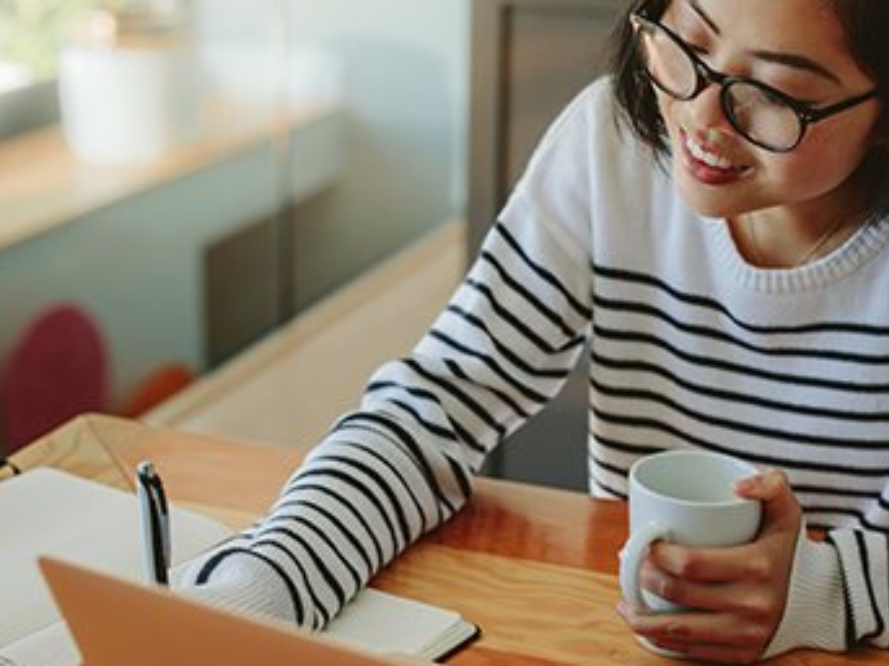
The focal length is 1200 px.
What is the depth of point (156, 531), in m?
0.72
